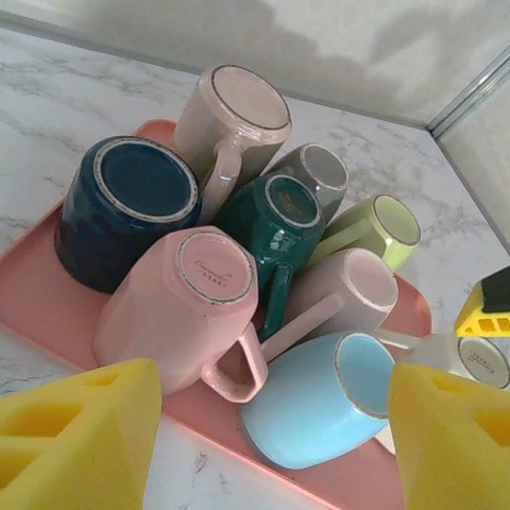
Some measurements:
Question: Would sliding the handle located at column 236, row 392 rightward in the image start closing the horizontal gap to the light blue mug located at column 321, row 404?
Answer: Yes

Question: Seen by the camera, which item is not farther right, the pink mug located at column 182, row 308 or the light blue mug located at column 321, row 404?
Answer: The pink mug

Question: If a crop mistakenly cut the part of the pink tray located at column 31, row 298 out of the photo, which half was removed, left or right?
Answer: Left

